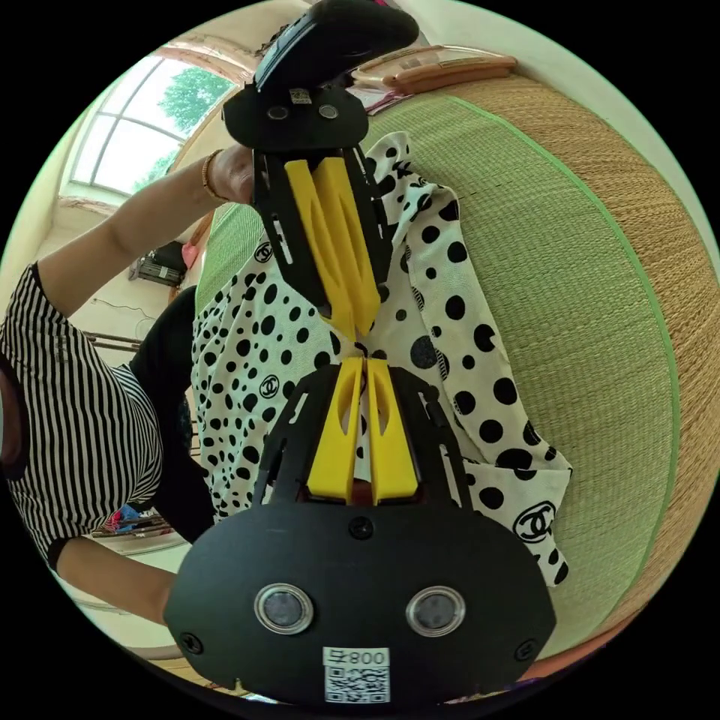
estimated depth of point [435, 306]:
6.0 inches
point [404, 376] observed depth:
4.1 inches
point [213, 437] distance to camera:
11.3 inches
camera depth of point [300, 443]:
2.8 inches
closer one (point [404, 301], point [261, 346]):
point [404, 301]
